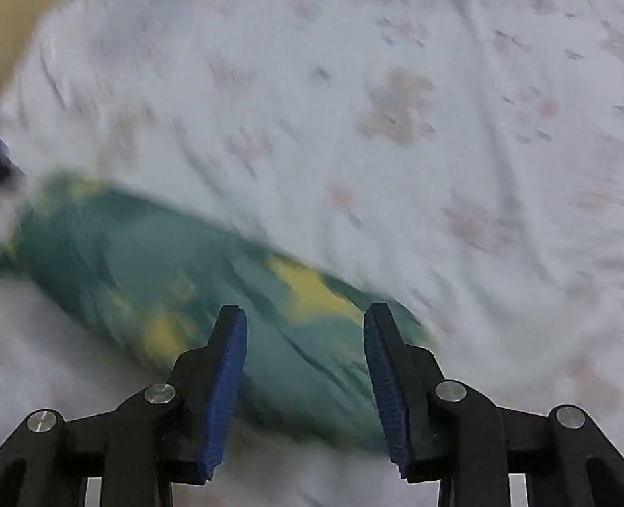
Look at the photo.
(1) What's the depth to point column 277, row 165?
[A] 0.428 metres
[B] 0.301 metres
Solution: [B] 0.301 metres
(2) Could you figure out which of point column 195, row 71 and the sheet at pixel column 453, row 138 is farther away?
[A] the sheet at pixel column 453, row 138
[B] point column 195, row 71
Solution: [B] point column 195, row 71
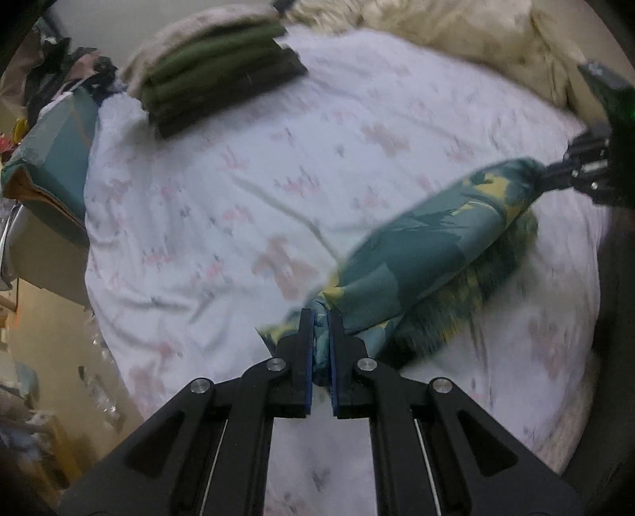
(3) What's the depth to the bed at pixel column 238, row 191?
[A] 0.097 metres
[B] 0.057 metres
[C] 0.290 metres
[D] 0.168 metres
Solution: [C] 0.290 metres
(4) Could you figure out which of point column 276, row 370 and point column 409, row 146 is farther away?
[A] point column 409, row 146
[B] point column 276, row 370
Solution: [A] point column 409, row 146
